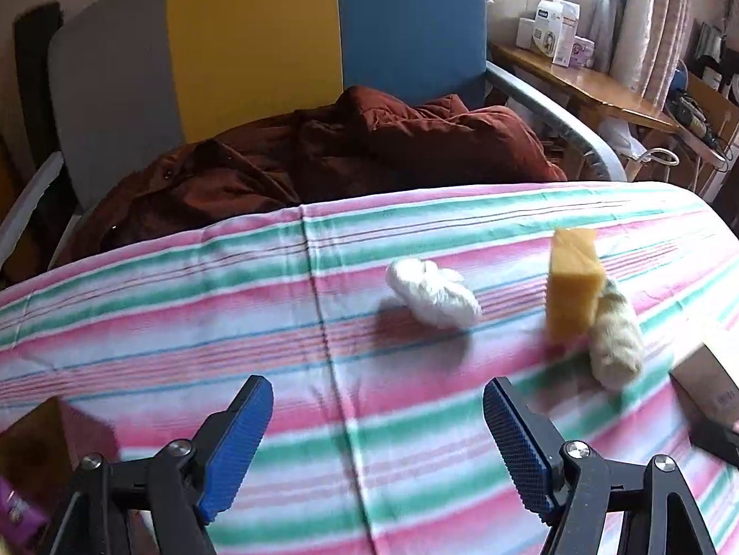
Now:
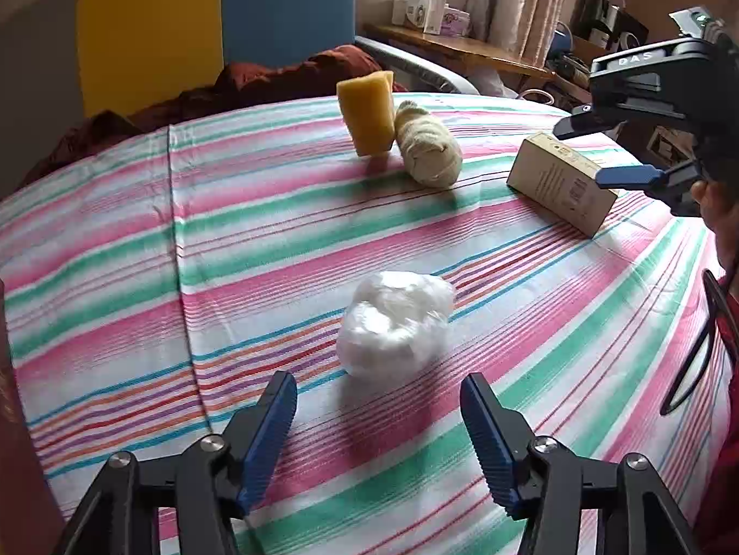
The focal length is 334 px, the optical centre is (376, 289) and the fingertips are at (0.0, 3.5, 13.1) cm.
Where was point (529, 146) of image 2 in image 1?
[705, 352]
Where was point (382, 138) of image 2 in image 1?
[577, 329]
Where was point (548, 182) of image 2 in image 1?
[707, 383]
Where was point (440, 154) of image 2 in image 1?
[631, 372]
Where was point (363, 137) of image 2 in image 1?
[559, 321]
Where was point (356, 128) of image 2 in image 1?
[555, 311]
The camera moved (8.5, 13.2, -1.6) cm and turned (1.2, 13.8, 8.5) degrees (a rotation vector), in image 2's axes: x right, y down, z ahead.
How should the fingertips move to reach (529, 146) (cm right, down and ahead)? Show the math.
Match in image 1: (705, 352)
Lens distortion: too large to triangulate
Depth: about 24.7 cm
Right of the camera: about 13.1 cm
Down from the camera: about -12.3 cm
Offset = (right, down, depth) - fingertips = (13.1, -12.3, 24.7) - (0.0, 3.5, 13.1) = (13.1, -15.8, 11.6) cm
Between the fingers? no
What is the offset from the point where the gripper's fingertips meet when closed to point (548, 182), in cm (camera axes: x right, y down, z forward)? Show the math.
Match in image 1: (707, 383)
Lens distortion: too large to triangulate
Depth: about 25.3 cm
Right of the camera: about 15.0 cm
Down from the camera: about -9.3 cm
Offset = (right, down, depth) - fingertips = (15.0, -9.3, 25.3) - (0.0, 3.5, 13.1) = (15.0, -12.8, 12.2) cm
Between the fingers? no
